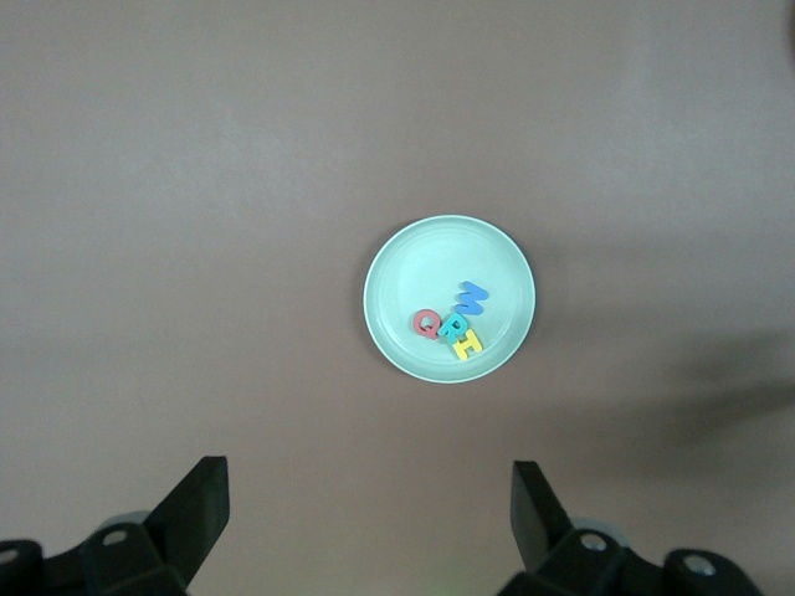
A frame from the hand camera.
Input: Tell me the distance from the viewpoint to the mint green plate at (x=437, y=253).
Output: 57.1cm
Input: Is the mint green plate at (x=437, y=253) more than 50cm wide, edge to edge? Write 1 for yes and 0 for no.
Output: 0
